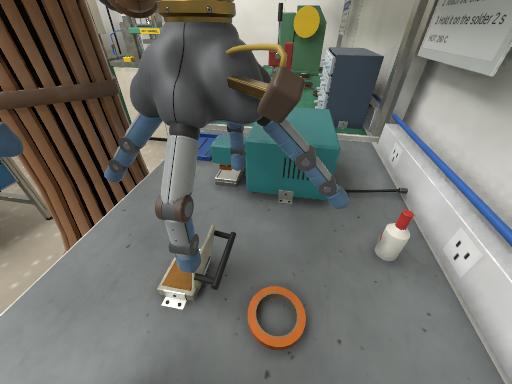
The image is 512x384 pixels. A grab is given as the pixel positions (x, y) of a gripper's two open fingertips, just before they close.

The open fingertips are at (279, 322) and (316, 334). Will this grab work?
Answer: Yes

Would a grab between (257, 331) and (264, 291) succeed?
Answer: No

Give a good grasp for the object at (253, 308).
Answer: [[286, 319], [312, 325]]

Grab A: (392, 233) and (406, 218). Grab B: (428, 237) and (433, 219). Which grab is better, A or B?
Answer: A

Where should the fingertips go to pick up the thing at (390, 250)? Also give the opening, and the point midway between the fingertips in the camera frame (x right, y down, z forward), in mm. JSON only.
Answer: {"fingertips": [[389, 222], [411, 232]], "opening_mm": 34, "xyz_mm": [244, 60, 372]}

